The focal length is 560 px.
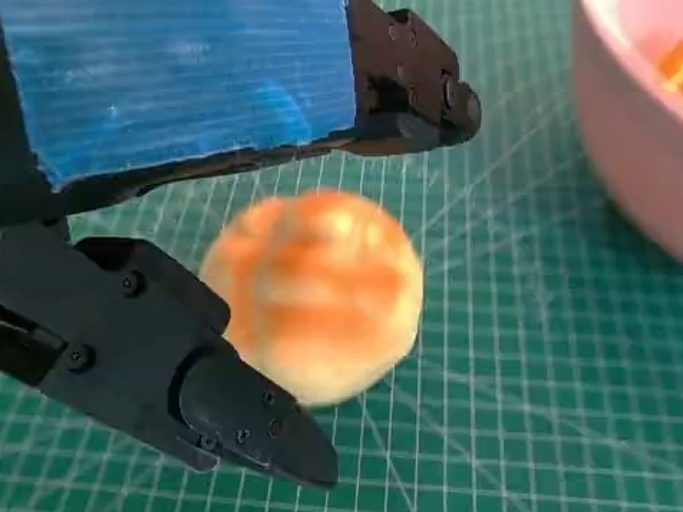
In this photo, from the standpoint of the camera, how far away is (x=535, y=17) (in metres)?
0.298

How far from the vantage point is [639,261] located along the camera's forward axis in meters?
0.218

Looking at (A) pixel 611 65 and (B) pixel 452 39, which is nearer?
(A) pixel 611 65

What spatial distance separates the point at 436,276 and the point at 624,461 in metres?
0.089

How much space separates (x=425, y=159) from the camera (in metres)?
0.249

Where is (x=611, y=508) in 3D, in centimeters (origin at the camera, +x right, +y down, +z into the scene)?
(8.4, 7.8, 17.3)

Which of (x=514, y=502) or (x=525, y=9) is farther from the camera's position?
(x=525, y=9)

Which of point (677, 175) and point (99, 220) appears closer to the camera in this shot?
point (677, 175)

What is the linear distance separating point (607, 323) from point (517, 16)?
183 mm

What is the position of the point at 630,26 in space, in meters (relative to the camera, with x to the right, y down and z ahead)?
(0.116, -0.092, 0.216)

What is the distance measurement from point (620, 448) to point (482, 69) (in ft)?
0.608

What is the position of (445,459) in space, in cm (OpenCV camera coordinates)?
(3.4, 6.6, 18.3)

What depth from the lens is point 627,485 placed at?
0.176m

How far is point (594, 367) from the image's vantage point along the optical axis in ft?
0.645

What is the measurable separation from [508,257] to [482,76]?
10.6 centimetres

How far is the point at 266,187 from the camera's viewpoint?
0.808 feet

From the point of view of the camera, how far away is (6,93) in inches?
2.19

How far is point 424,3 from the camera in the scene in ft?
1.012

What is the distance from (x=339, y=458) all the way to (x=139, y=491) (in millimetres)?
64

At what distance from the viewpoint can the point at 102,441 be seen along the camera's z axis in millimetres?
192

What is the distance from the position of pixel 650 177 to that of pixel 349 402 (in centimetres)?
11.9
